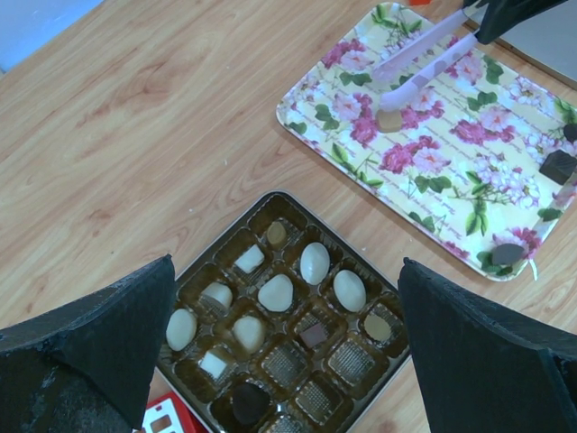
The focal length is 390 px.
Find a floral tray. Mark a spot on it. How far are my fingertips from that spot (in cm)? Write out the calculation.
Where the fingertips would meet: at (286, 266), depth ≈ 14.9 cm
Floral tray: at (449, 170), depth ≈ 40.5 cm
Ahead = object depth - fingertip depth = 40.5 - 14.9 = 25.6 cm
Right of the fingertips ≈ 16.7 cm
Down from the fingertips ≈ -6.9 cm
Straight-line distance = √(ahead² + right² + down²) = √(25.6² + 16.7² + (-6.9)²) = 31.3 cm
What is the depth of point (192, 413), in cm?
32.7
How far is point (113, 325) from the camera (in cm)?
9.6
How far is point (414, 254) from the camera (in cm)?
38.5
